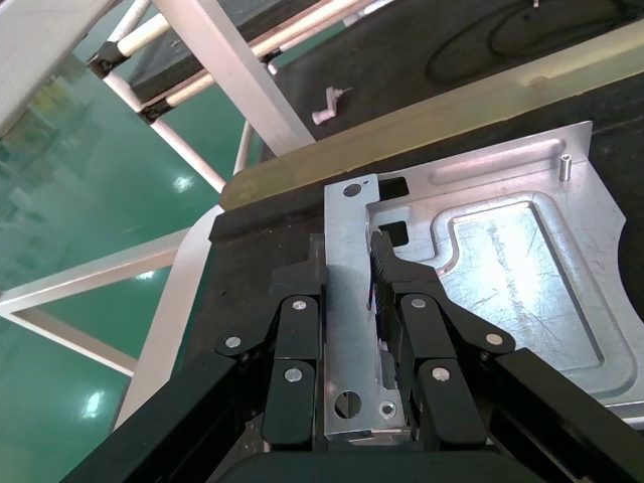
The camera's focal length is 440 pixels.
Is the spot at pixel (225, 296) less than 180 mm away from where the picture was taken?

No.

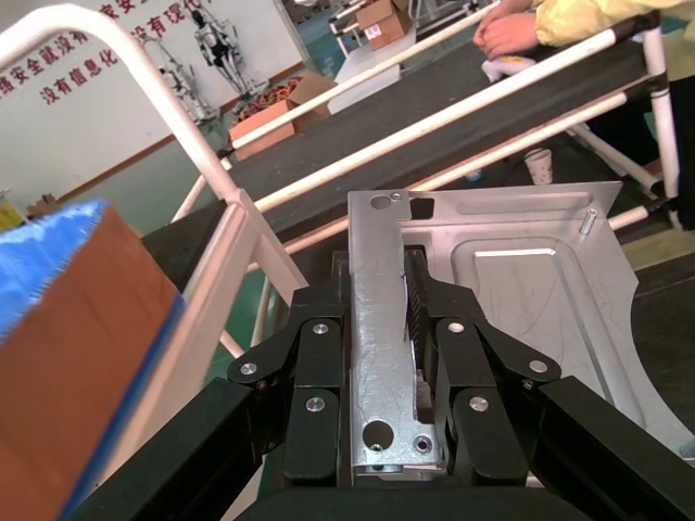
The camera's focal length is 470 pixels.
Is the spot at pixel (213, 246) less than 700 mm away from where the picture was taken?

Yes.

